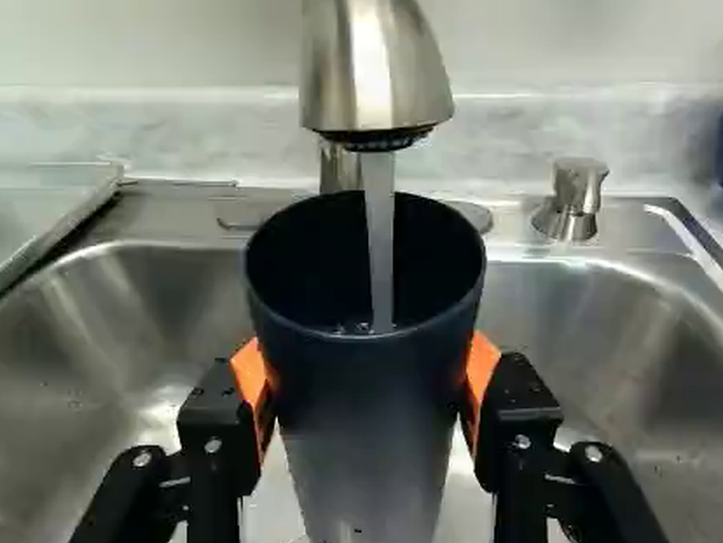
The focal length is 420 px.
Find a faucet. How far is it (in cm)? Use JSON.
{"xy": [566, 215], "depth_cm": 36.6}
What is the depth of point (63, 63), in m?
0.449
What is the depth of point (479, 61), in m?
0.410
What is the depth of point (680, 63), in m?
0.390
